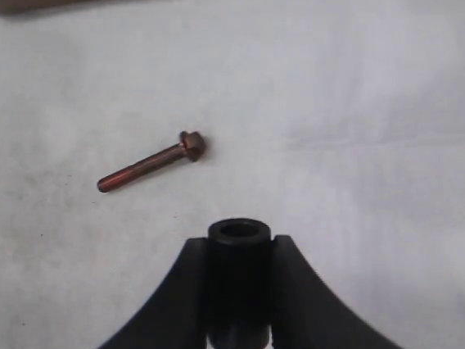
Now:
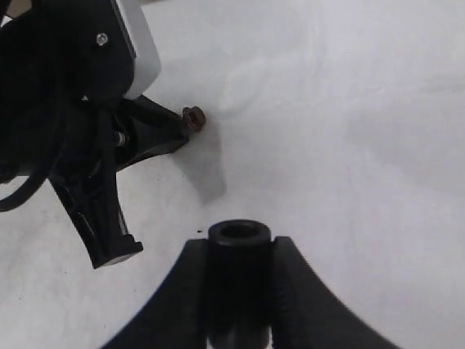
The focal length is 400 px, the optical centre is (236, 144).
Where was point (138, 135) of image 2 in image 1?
moved
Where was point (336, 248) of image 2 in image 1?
hidden
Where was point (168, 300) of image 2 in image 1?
on the gripper
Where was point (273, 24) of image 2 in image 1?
[295, 41]
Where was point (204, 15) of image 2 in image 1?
[213, 22]
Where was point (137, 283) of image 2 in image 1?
hidden
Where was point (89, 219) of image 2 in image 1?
moved
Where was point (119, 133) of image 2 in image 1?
moved
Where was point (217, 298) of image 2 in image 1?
on the gripper
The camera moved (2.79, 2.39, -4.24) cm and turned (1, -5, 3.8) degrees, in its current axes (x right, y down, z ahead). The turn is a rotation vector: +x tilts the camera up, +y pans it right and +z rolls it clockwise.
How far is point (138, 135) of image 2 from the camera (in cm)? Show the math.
In image 1: it moved, so can't triangulate
Depth ~ 23.8 cm
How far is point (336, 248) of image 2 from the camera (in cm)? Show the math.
In image 1: hidden, so can't triangulate
Depth ~ 25.2 cm
